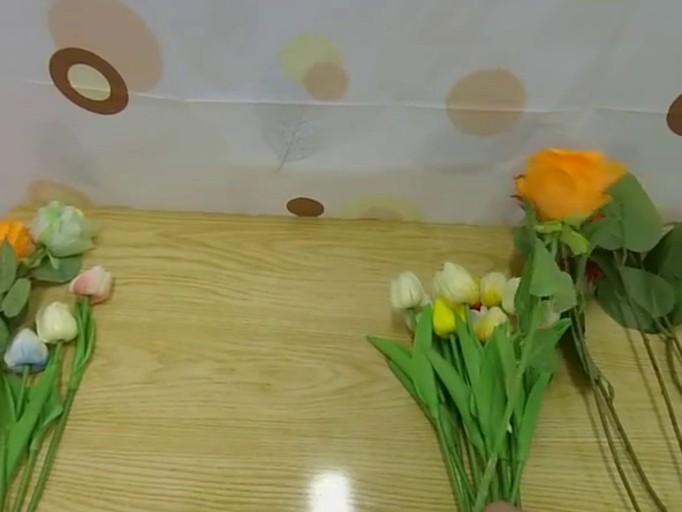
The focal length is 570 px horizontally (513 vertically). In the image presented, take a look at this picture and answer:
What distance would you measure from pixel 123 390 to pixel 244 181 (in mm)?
271

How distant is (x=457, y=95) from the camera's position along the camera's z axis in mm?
533

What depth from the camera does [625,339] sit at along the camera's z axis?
0.56m

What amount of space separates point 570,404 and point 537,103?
316 millimetres

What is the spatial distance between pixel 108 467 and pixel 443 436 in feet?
0.96

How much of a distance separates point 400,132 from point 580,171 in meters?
0.23

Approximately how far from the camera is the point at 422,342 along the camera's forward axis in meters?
0.51

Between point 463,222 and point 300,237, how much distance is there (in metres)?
0.19

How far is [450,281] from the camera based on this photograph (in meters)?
0.50

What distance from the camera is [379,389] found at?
1.776ft

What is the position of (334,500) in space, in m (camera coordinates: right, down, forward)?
(-0.005, 0.224, 0.464)

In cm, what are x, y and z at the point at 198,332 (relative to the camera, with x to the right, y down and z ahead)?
(-14.5, 8.7, 59.0)

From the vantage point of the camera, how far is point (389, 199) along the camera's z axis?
65.5 cm

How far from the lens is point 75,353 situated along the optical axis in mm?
567

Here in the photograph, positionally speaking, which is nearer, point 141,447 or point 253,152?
point 141,447

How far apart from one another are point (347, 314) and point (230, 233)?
18.5 centimetres

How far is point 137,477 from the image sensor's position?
1.604 feet

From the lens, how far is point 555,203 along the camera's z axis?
1.265 feet

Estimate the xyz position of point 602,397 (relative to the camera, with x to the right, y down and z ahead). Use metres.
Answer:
(0.233, 0.139, 0.489)
